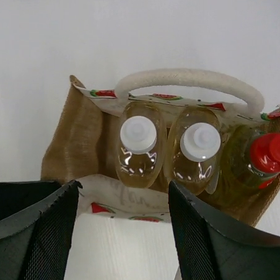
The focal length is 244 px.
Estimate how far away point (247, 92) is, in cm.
16.3
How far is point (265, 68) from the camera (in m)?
0.393
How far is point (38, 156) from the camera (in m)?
0.396
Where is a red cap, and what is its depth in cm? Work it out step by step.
Location: (272, 153)
Opposite edges: (273, 132), (275, 173)
Span in pixels = sqrt((275 - 273)^2 + (173 - 132)^2) = 41 px
True span: about 3.1 cm
Distance from the camera = focal length * true span / span in pixels = 244 * 3.1 / 41 = 18.4 cm
